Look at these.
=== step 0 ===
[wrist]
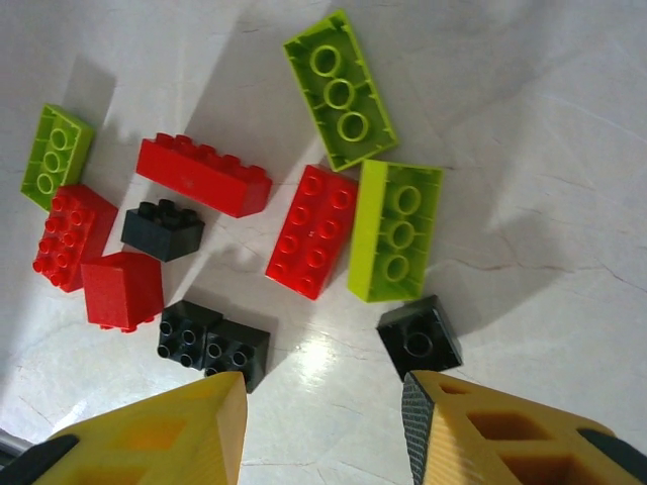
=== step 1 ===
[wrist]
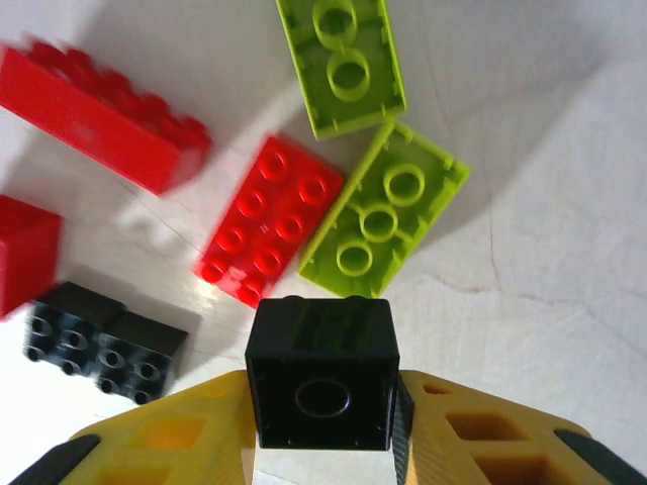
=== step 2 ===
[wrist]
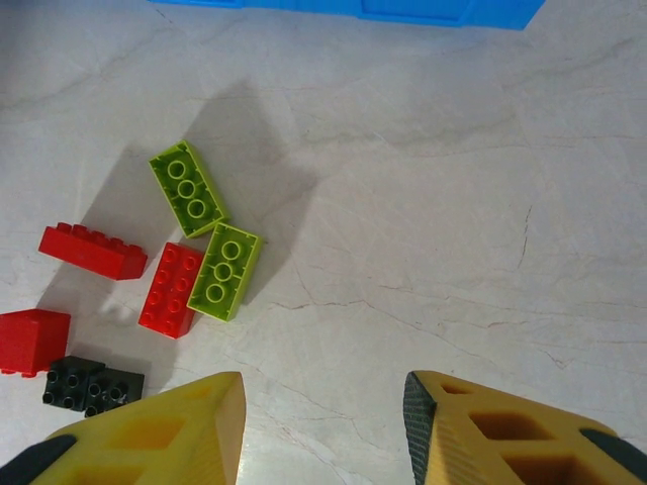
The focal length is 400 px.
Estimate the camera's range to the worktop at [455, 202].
around 28.6 cm
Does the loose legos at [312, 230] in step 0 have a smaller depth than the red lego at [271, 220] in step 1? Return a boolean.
false
